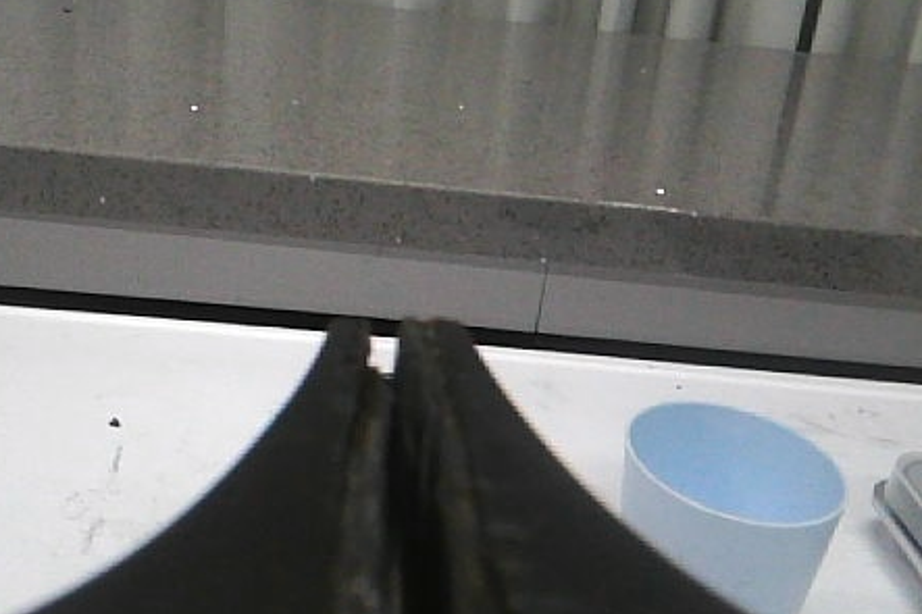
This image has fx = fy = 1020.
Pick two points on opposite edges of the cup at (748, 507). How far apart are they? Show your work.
Physical size ≈ 7.6 cm
Opposite edges: (628, 436), (822, 552)
Size in the image = √((822 - 628)² + (552 - 436)²) = 226 px
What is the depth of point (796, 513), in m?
0.379
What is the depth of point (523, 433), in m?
0.094
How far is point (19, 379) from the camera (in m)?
0.516
